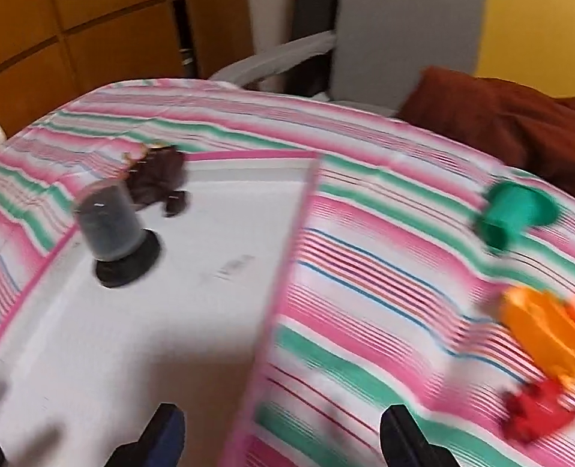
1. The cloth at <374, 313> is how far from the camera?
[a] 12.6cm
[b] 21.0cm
b
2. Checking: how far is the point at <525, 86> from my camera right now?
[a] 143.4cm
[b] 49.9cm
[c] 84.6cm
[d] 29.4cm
b
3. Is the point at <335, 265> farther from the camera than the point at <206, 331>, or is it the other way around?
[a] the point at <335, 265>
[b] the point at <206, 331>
a
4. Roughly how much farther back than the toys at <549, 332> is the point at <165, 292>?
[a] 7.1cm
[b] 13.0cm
a
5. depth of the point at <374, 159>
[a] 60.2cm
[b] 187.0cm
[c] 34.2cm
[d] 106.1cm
c
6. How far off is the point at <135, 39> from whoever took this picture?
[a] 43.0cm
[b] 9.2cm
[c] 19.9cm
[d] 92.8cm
d
